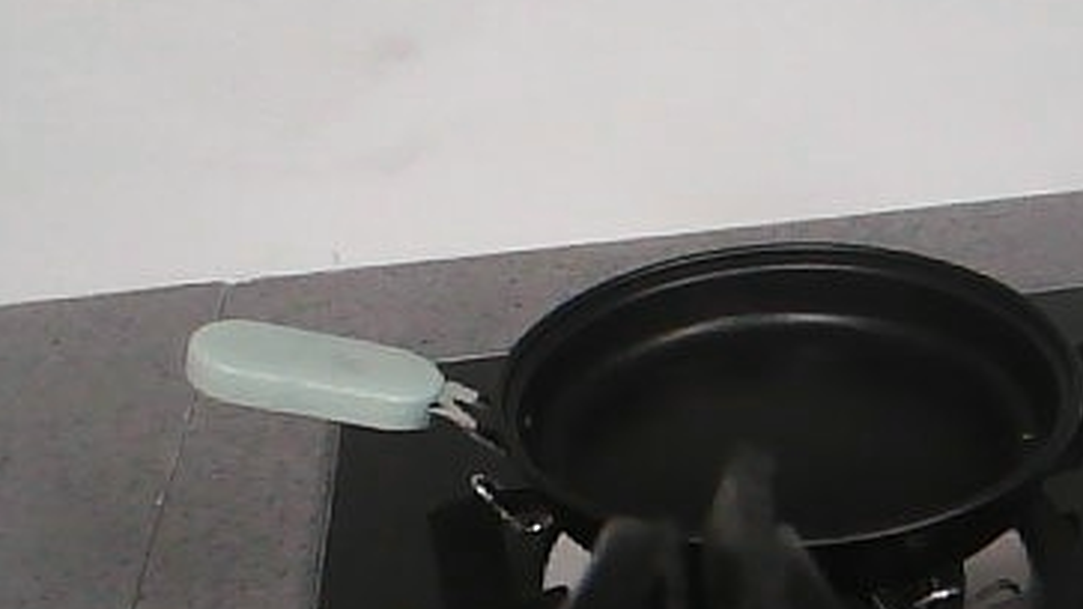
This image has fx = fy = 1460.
**Estimate the true distance between the black frying pan at (908, 392) and the pale green handle at (252, 362). I need it in mm. A rough figure will do. Return JSON.**
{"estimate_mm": 193}

**length the pale green handle please
I need it in mm. A rough figure will do. Return JSON.**
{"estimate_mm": 64}

